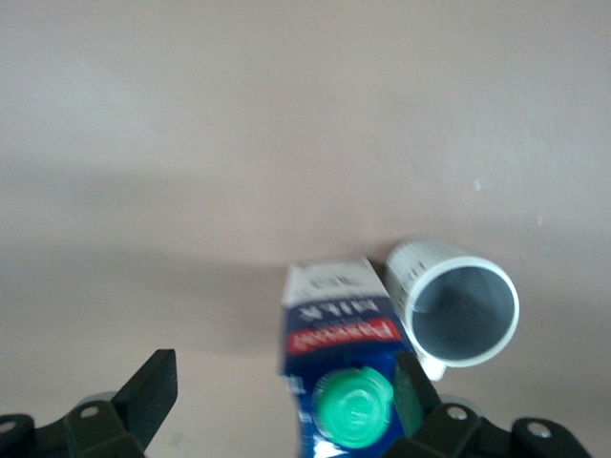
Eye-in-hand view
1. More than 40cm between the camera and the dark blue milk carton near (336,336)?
no
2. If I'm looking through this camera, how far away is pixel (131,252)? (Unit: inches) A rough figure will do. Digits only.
14
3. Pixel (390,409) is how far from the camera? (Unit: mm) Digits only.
199
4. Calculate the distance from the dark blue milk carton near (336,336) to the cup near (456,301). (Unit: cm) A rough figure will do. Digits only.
16
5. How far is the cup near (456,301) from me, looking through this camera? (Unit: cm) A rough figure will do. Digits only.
33
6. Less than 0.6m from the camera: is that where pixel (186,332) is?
yes
